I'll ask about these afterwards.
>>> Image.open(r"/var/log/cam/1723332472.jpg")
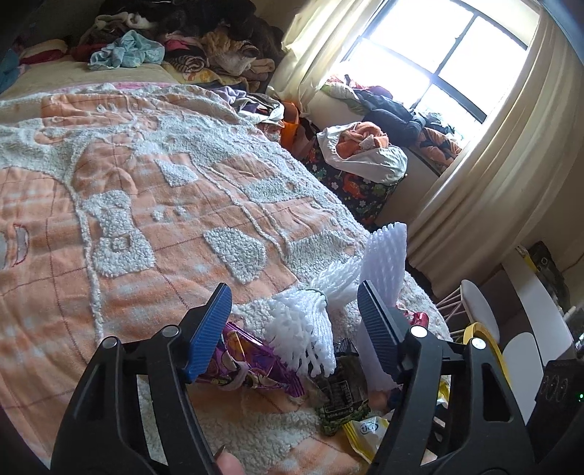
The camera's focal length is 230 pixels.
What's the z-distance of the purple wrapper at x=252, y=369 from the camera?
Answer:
Approx. 10.1 cm.
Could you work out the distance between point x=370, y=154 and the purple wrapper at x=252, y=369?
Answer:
Approx. 105.1 cm.
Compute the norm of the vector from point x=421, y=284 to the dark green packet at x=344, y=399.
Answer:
Approx. 149.9 cm.
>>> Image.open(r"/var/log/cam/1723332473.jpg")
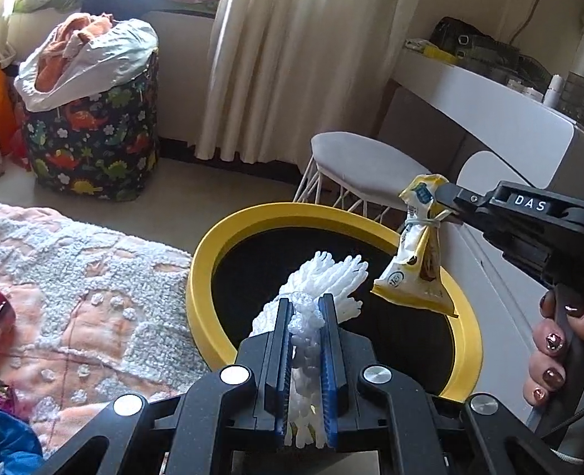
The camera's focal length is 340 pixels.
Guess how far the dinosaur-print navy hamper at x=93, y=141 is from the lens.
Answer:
Approx. 91.6 cm.
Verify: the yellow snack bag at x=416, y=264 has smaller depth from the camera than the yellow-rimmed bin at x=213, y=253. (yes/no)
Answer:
Yes.
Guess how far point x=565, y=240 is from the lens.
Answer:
Approx. 13.5 cm.
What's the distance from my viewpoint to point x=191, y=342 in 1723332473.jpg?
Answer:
Approx. 25.6 cm.
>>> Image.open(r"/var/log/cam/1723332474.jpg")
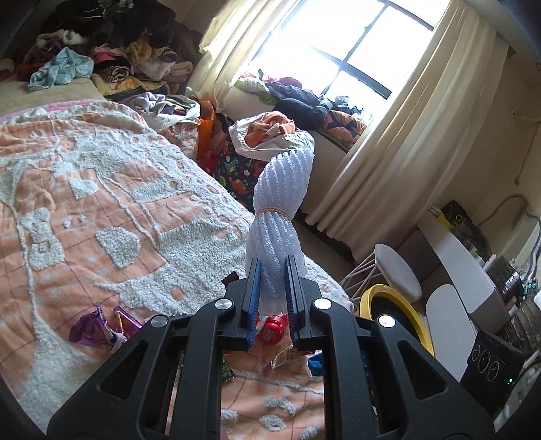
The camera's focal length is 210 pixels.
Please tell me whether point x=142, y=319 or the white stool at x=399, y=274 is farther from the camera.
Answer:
The white stool at x=399, y=274.
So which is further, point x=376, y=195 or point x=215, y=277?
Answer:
Point x=376, y=195.
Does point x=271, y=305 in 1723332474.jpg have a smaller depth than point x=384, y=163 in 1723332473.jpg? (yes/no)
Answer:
Yes.
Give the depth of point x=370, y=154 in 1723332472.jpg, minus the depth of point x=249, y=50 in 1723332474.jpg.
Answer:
-22.5 cm.
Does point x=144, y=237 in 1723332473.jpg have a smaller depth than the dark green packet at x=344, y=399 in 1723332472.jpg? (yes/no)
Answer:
No.
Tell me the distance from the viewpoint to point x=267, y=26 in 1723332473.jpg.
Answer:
Approx. 102.0 cm.
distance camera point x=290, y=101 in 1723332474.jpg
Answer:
Approx. 130.6 cm.
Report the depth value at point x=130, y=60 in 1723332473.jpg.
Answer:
Approx. 84.9 cm.
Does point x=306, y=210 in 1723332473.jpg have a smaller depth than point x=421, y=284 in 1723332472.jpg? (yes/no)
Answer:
Yes.
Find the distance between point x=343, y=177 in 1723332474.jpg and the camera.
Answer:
Approx. 122.0 cm.
